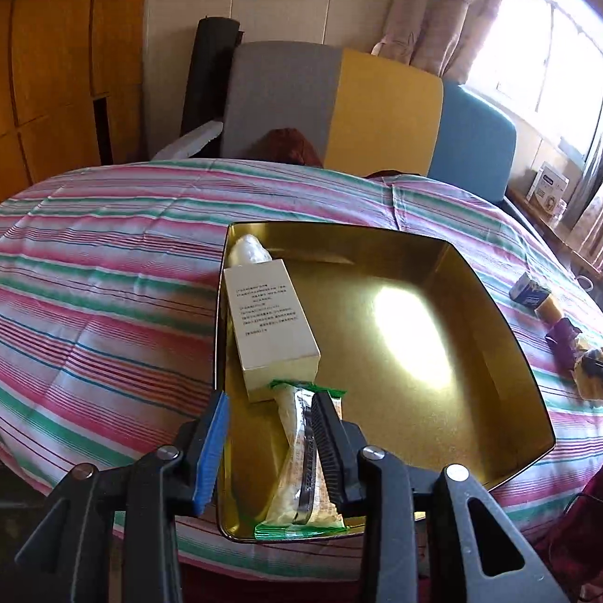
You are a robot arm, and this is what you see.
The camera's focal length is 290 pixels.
- With respect to the gold tin tray located at 430,365, is the striped cloth located at 71,308 on the right or the left as seen in the photo?
- Left
- Toward which side of the frame must the cardboard box located at 276,346 be moved to get to the striped cloth located at 71,308? Say left or right.
- Left
- is the cardboard box located at 276,346 less than 90 millimeters across
- Yes
